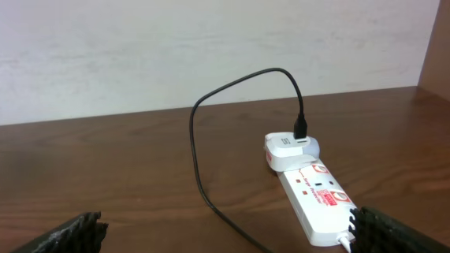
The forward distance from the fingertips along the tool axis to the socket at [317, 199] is 17 cm.
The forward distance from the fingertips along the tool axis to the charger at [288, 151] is 23 cm.
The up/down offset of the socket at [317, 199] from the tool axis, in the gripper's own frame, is 11 cm down.
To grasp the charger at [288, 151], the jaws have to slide right.
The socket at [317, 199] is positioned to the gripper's right.
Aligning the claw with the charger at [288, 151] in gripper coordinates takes 9 cm to the right and 8 cm down.
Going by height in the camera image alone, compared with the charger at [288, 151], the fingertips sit lower.
